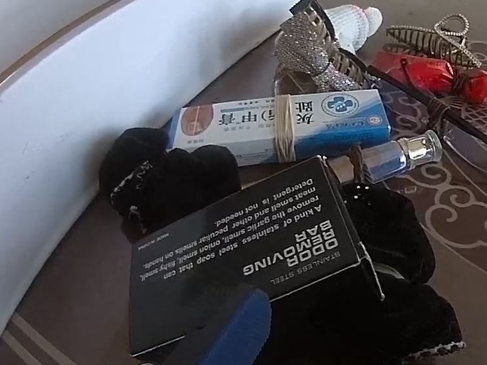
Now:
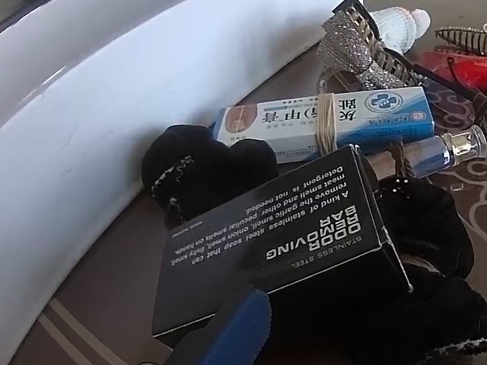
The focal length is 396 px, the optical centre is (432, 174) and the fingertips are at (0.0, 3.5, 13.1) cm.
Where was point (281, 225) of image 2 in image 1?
[255, 239]
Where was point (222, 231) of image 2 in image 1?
[192, 244]
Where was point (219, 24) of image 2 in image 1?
[176, 20]
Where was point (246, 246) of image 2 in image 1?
[219, 260]
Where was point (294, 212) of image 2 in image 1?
[267, 225]
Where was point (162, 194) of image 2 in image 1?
[122, 202]
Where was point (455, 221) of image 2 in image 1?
[418, 228]
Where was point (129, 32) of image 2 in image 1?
[89, 28]
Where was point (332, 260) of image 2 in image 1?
[312, 275]
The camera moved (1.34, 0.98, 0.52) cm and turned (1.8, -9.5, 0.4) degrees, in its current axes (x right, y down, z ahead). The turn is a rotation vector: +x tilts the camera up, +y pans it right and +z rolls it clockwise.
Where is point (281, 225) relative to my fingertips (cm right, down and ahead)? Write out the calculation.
Match in image 1: (255, 239)
Lens distortion: too large to triangulate
Depth ≈ 13.7 cm
Right of the camera ≈ -5.5 cm
Down from the camera ≈ 1.9 cm
Offset = (right, down, depth) - fingertips = (-5.5, 1.9, 13.7) - (0.0, 3.5, 13.1) = (-5.5, -1.6, 0.6) cm
Is that point where the fingertips would close? no
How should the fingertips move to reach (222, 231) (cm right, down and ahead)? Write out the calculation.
Match in image 1: (192, 244)
Lens distortion: too large to triangulate
Depth ≈ 14.2 cm
Right of the camera ≈ -8.4 cm
Down from the camera ≈ 2.3 cm
Offset = (right, down, depth) - fingertips = (-8.4, 2.3, 14.2) - (0.0, 3.5, 13.1) = (-8.4, -1.2, 1.1) cm
Is that point where the fingertips would close? no
